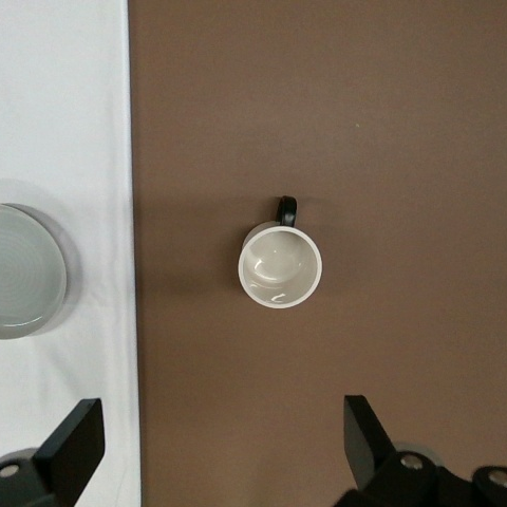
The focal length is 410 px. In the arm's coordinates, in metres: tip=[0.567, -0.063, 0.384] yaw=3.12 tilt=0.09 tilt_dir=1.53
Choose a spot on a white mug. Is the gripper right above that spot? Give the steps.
White mug: pixel (280, 259)
Where the gripper would land: (239, 249)
Offset right in the picture ≈ 0.054 m
Offset up in the picture ≈ -0.023 m
Picture right, in the arm's axes = (cos(yaw), sin(yaw)) = (cos(3.12), sin(3.12)) = (-1.000, 0.022)
Picture up, in the arm's axes = (-sin(yaw), cos(yaw)) = (-0.022, -1.000)
Move = offset right × picture right + offset up × picture up = 0.054 × (-1.000, 0.022) + (-0.023) × (-0.022, -1.000) = (-0.053, 0.024) m
Goal = tip + move = (0.567, -0.063) + (-0.053, 0.024) = (0.514, -0.039) m
Length of the move = √((-0.053)² + 0.024²) = 0.058 m
Lined up (within 0.02 m)? 0.058 ≥ 0.02, so no
